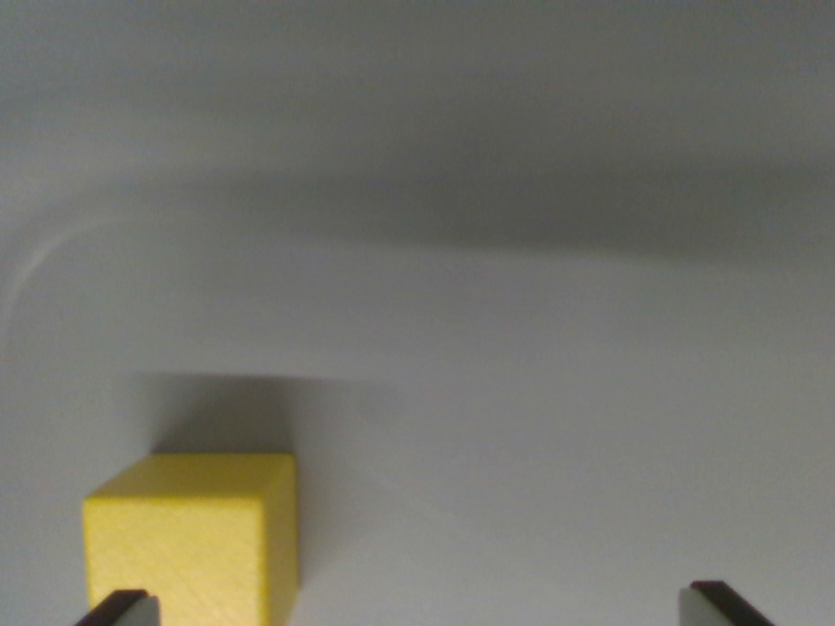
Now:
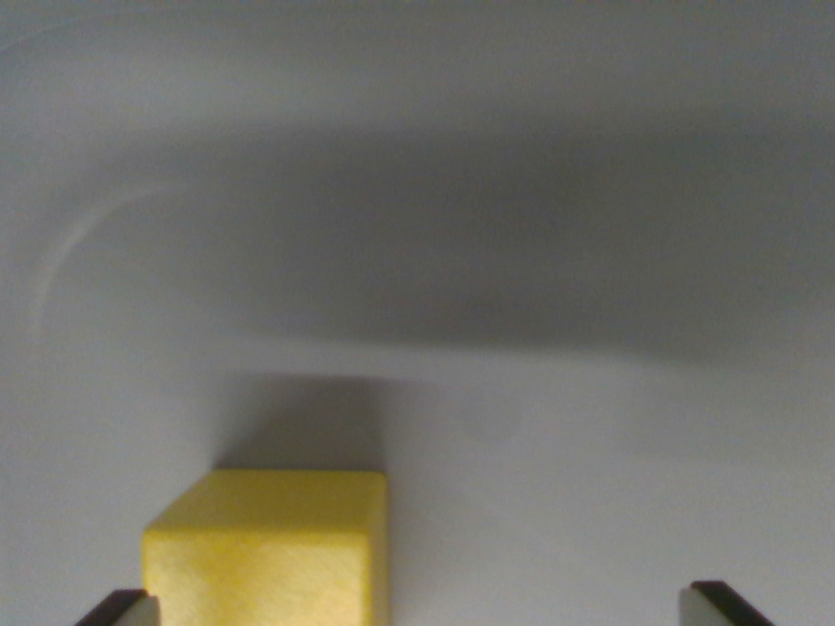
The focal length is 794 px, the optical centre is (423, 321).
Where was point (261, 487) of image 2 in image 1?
[187, 466]
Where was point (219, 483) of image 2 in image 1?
[153, 464]
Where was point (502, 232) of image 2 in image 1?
[388, 256]
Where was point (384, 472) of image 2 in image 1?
[292, 454]
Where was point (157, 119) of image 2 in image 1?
[101, 164]
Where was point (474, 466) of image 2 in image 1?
[368, 448]
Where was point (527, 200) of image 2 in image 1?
[407, 229]
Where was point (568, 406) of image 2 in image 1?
[444, 398]
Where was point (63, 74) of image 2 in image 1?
[22, 129]
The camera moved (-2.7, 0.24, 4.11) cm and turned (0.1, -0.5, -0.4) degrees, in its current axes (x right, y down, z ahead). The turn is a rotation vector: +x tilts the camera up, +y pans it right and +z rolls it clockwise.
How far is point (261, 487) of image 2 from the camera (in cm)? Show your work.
Match in image 1: (187, 466)
Lens distortion: small
With the camera's turn undone = (187, 466) rotated by (-0.1, 0.5, 0.4) degrees = (193, 465)
Parallax in x = 193 − 261 = -68 px
Pixels from centre = 193 − 423 = -230 px
Depth = (focal length × move right − pixels from centre × move ahead) ÷ parallax = (794 × (-2.7) − (-230) × 4.11) ÷ (-68) = (-2143.8 − (-945.3)) ÷ (-68) = -1198.5 ÷ (-68) = 17.6 cm
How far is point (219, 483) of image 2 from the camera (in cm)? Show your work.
Match in image 1: (153, 464)
Lens distortion: small
With the camera's turn undone = (153, 464) rotated by (-0.1, 0.5, 0.4) degrees = (160, 463)
Parallax in x = 160 − 219 = -59 px
Pixels from centre = 160 − 423 = -263 px
Depth = (focal length × move right − pixels from centre × move ahead) ÷ parallax = (794 × (-2.7) − (-263) × 4.11) ÷ (-59) = (-2143.8 − (-1080.93)) ÷ (-59) = -1062.87 ÷ (-59) = 18.0 cm
